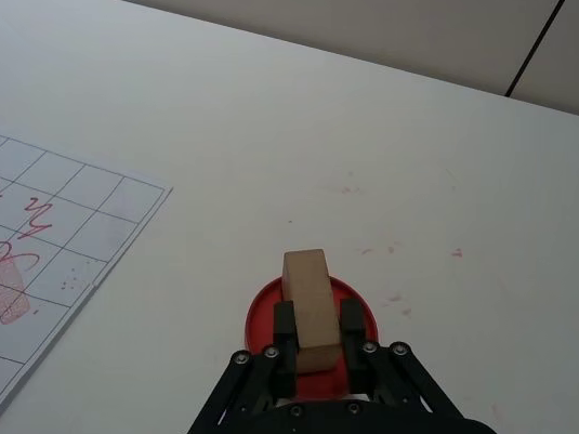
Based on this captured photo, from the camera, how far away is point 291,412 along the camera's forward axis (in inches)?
4.40

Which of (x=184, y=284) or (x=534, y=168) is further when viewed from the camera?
(x=534, y=168)

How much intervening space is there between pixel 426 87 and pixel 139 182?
24.7 centimetres

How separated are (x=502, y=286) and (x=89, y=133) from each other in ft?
0.92

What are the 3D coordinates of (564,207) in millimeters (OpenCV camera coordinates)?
(206, -7, 307)

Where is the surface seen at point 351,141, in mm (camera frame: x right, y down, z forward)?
(45, -56, 310)

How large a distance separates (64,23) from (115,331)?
0.872 feet

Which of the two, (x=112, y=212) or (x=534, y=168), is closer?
(x=112, y=212)

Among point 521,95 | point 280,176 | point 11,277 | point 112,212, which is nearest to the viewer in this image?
point 11,277

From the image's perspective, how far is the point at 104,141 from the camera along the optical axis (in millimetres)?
276

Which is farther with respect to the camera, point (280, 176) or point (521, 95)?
point (521, 95)

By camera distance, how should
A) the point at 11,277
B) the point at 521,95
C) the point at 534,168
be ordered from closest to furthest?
the point at 11,277
the point at 534,168
the point at 521,95

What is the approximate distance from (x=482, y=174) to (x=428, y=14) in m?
0.19

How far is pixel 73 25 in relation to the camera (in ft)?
1.12

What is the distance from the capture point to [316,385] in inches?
7.10

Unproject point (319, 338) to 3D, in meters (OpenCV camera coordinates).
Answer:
(0.012, 0.046, 0.163)

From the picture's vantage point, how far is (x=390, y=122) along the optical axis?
0.33 m

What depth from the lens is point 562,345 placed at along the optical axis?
0.25 metres

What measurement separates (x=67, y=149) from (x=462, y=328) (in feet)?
0.86

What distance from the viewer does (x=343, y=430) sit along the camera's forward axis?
106 millimetres

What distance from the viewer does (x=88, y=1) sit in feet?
1.20

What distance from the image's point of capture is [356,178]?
0.29m

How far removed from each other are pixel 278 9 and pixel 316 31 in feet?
0.14
